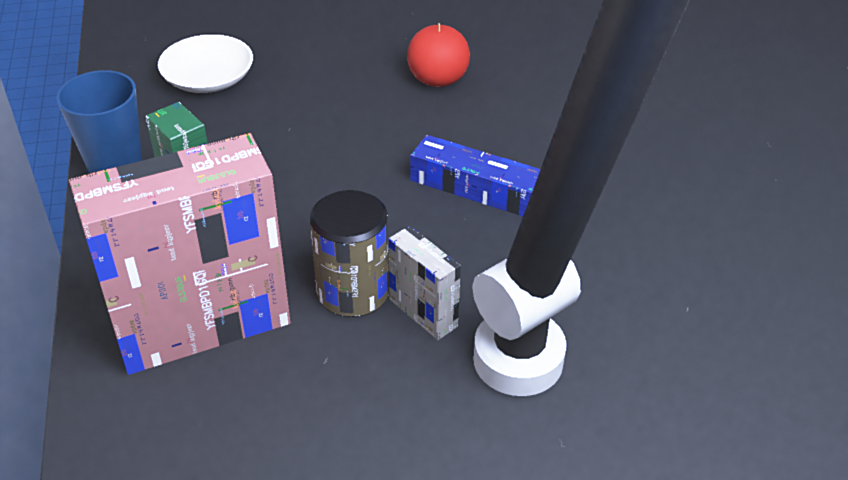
The camera depth at the box located at 186,249 is 89.2 cm.
The camera depth at pixel 276,175 is 117.6 cm.
The camera depth at pixel 176,5 is 144.2 cm.
The camera depth at the bowl located at 205,63 is 133.1 cm.
The camera depth at pixel 490,384 is 95.0 cm.
The camera depth at pixel 89,274 is 105.9 cm.
The can located at 350,252 appears at a camera distance of 95.2 cm.
